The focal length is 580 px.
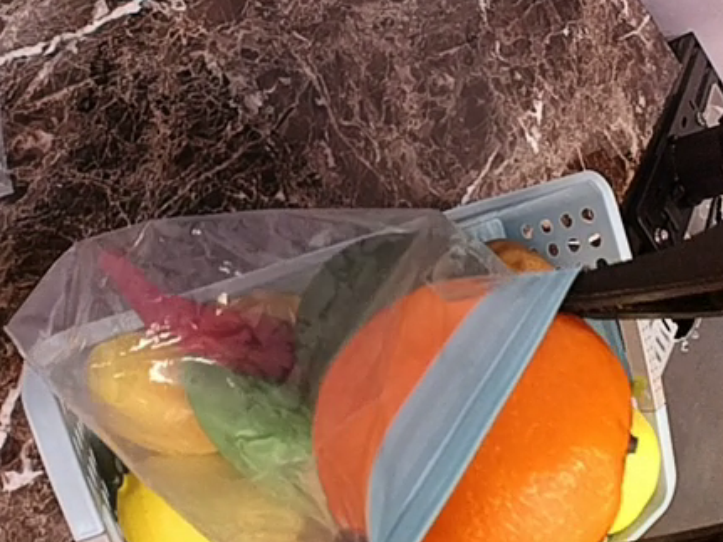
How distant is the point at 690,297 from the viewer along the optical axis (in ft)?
0.395

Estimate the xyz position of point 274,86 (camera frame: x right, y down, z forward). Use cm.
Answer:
(-4.7, -9.9, 29.6)

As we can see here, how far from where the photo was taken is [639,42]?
493 mm

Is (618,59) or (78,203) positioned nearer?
(78,203)

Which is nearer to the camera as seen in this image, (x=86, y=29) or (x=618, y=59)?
(x=86, y=29)

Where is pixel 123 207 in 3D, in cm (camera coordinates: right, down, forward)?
(-11.2, -2.9, 25.3)

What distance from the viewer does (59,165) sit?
0.783 ft

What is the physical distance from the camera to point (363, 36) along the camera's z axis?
1.078 feet

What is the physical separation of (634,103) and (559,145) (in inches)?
5.28

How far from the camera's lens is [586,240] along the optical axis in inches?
11.96

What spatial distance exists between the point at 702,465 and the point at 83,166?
563 millimetres

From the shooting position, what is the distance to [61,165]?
239 millimetres

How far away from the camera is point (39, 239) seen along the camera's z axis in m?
0.231

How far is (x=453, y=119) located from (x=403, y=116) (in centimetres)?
3.9

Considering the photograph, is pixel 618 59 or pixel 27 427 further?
pixel 618 59

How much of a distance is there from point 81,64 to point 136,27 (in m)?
0.036

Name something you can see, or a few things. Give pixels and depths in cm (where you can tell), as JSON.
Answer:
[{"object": "small clear plastic zip-top bag", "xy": [223, 326]}, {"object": "narrow light blue zipper strip", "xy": [457, 411], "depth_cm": 8.7}]

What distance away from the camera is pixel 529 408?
0.097 metres
